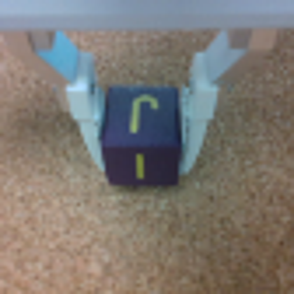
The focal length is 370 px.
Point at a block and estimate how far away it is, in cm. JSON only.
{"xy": [141, 134], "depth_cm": 18.1}
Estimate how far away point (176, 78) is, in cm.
24.8
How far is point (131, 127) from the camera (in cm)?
18.3
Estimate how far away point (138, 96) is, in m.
0.192
